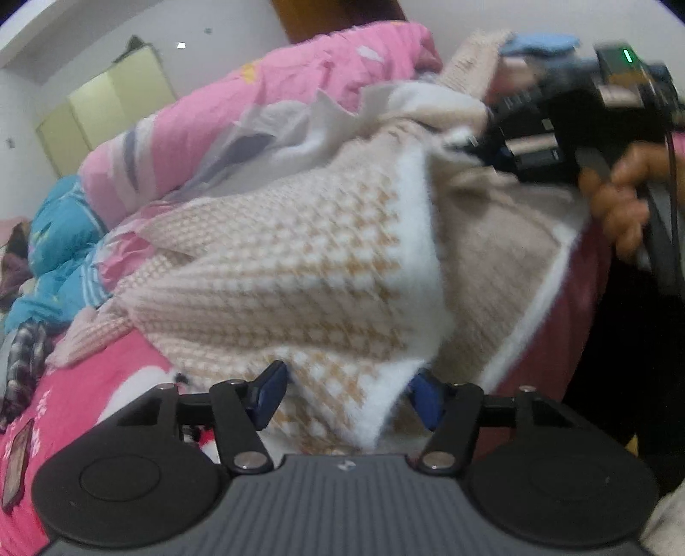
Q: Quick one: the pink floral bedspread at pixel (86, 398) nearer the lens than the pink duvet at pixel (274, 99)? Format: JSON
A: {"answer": true}
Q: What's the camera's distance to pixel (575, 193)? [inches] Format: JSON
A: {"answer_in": 7.8}
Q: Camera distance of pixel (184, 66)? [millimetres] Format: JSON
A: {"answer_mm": 1931}
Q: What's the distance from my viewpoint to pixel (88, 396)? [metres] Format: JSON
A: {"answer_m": 0.261}
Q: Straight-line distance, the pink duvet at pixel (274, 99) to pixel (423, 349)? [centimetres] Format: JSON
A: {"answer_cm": 62.4}
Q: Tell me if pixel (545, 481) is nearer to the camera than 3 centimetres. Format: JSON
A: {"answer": false}
